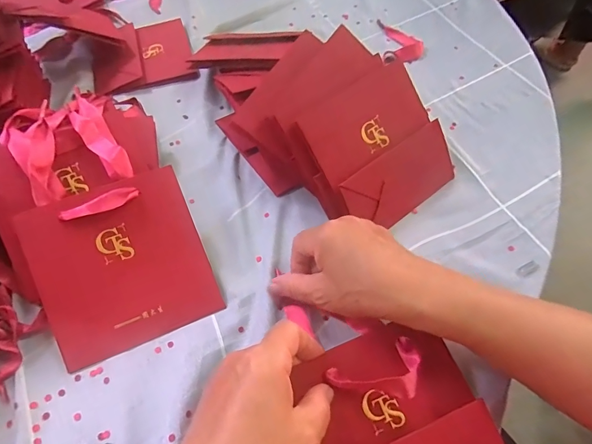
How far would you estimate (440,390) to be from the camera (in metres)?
0.294

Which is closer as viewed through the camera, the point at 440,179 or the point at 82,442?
the point at 82,442

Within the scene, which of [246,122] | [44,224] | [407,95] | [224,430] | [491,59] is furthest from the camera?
[491,59]

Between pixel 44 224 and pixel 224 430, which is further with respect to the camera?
pixel 44 224

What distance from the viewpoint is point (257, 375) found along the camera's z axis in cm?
21.8

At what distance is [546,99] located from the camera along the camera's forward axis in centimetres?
51.7

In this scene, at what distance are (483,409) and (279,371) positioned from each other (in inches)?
6.61

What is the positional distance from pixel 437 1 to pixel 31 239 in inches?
26.95

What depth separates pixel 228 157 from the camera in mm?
428

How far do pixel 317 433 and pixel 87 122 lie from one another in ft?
1.042

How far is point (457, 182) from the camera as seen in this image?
16.91 inches

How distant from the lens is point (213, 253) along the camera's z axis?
1.184 ft

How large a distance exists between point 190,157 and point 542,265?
0.370 metres

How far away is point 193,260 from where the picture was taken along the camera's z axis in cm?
33.6

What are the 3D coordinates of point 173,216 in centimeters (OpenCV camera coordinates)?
(-11.2, -0.5, 33.5)

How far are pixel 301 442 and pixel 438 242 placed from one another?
24.1 cm

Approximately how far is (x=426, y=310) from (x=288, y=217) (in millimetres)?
171

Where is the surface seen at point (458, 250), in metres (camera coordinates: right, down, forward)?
(0.154, 0.027, 0.381)

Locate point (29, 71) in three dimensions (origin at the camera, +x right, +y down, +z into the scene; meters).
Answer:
(-0.327, -0.185, 0.434)

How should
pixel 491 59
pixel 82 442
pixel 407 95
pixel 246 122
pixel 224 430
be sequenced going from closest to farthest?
pixel 224 430 < pixel 82 442 < pixel 246 122 < pixel 407 95 < pixel 491 59

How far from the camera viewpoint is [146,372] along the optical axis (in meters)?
0.300

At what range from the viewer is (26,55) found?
1.431ft
